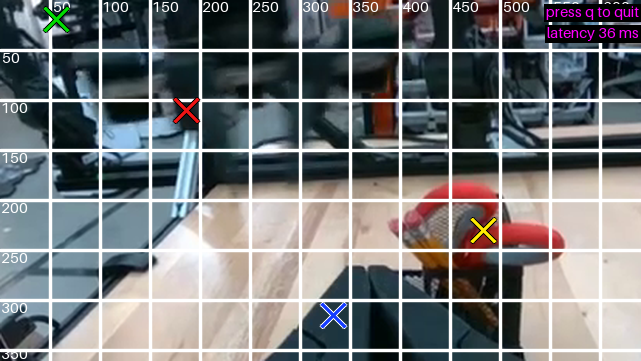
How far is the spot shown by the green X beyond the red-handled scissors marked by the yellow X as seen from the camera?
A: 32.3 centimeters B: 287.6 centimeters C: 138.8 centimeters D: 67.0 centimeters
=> B
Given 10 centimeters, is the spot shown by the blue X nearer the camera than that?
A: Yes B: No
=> A
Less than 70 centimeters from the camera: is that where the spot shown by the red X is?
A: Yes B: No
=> A
